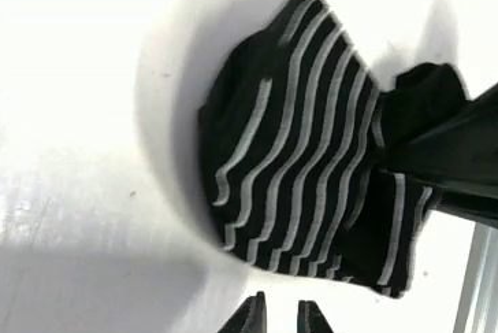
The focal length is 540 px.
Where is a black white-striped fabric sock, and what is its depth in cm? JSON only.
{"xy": [297, 122], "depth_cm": 17.7}
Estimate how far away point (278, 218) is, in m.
0.18
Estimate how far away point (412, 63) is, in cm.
23.8
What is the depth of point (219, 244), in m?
0.17
